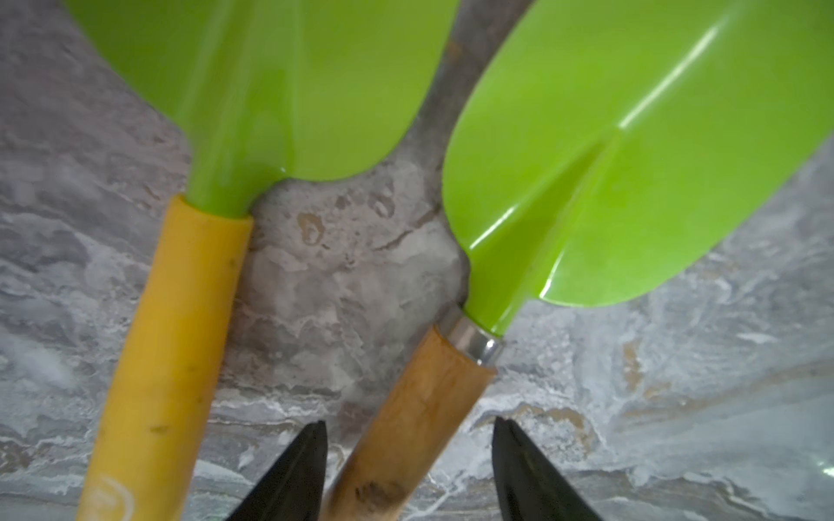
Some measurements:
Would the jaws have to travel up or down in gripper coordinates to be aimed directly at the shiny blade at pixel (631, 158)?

Up.

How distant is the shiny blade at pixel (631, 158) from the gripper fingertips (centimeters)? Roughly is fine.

9 cm.

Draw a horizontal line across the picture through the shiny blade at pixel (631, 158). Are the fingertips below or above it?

Below.

